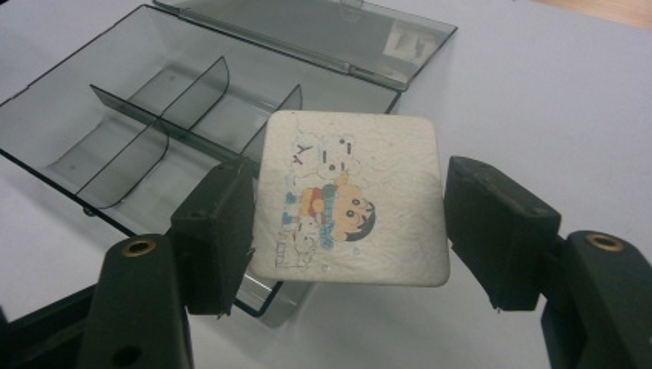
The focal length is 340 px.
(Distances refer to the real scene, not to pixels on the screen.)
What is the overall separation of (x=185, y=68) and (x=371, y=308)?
21.0 centimetres

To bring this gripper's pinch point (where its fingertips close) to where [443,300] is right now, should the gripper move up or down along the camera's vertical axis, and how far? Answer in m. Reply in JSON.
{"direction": "down", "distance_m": 0.047}

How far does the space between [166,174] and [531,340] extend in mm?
204

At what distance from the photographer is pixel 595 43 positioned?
0.240m

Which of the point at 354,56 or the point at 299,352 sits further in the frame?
the point at 354,56

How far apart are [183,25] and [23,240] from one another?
15.8cm

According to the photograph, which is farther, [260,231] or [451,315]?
[451,315]

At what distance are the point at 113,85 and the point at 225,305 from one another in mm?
209

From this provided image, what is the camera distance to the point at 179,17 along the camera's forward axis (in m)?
0.207

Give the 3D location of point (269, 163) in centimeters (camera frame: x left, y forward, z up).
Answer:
(1.6, 9.4, 0.6)

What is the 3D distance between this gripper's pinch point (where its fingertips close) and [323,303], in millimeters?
66

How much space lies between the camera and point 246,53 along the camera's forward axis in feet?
0.813

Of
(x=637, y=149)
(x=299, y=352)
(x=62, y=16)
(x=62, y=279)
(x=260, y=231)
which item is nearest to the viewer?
(x=260, y=231)

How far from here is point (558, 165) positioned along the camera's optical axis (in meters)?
0.190

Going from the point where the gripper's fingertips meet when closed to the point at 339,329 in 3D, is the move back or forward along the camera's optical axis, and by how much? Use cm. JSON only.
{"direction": "forward", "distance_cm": 3.7}

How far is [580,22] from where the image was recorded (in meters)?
0.252

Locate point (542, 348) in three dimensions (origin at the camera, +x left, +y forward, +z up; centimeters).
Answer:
(-9.3, 14.2, -7.0)

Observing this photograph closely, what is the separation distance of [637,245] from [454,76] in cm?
14.0

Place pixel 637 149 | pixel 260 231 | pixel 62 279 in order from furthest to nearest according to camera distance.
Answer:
pixel 637 149
pixel 62 279
pixel 260 231

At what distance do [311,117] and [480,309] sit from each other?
11.9 cm

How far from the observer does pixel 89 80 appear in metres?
0.204

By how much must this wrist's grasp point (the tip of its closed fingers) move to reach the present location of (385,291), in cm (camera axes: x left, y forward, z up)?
(-1.9, 4.5, -4.4)

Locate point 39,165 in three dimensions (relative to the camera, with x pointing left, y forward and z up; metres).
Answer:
(0.171, 0.199, 0.011)

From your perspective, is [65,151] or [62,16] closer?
[65,151]

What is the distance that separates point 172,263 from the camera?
0.062 metres

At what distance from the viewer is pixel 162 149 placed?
0.659 feet

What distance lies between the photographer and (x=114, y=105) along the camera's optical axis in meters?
0.211
